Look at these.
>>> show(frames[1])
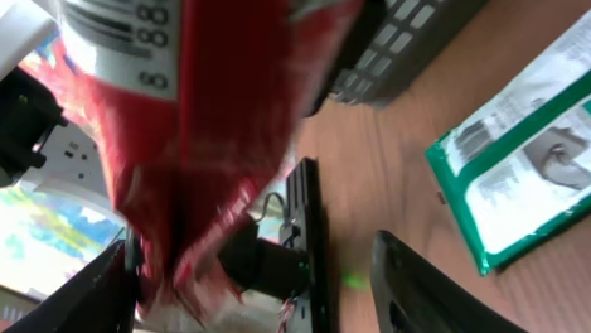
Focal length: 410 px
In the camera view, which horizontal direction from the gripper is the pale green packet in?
Right.
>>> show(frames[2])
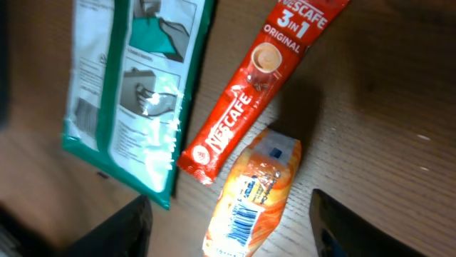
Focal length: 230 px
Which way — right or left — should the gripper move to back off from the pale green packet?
Right.
